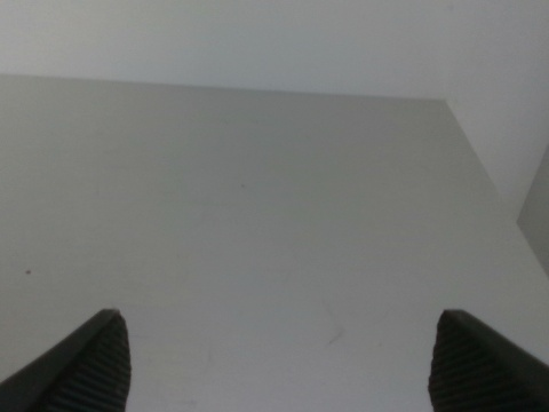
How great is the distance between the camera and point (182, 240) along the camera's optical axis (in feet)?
1.27

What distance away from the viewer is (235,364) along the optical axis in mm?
302

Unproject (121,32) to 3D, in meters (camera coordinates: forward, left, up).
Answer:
(0.594, 0.176, 0.200)

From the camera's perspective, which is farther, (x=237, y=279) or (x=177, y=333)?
(x=237, y=279)

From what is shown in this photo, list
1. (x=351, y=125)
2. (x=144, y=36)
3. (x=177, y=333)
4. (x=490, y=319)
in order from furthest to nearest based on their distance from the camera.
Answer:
(x=144, y=36) → (x=351, y=125) → (x=490, y=319) → (x=177, y=333)

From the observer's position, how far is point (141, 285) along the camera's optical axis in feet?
1.14

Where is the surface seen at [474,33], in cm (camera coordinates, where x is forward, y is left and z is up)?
(59.2, -22.4, 19.3)

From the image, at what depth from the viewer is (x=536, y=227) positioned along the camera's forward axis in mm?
677

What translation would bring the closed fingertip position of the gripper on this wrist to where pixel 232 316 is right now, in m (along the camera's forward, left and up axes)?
(0.213, 0.029, -0.040)

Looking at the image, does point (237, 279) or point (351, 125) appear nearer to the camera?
point (237, 279)

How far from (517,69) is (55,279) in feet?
1.79

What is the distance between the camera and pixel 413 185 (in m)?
0.47

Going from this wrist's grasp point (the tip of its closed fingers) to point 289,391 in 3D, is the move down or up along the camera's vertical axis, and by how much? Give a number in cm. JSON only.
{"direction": "down", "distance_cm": 7.2}

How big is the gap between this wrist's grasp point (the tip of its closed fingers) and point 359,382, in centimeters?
19.8

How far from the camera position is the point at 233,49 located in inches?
23.89

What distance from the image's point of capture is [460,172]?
0.49 metres

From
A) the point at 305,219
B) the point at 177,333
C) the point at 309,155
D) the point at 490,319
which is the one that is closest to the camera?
the point at 177,333

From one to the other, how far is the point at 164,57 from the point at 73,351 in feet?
1.86

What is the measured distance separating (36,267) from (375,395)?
0.785ft

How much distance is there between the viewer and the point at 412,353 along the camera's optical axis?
12.50 inches

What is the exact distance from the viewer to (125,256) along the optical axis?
0.37m

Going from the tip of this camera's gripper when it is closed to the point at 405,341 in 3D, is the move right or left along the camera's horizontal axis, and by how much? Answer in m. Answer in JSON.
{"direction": "right", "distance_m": 0.079}

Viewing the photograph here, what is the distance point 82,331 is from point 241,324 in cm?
23.2

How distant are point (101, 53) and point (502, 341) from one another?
603mm

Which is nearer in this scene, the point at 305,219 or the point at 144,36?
the point at 305,219

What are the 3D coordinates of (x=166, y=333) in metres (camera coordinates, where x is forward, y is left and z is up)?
(0.317, 0.067, -0.079)

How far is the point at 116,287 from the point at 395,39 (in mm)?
429
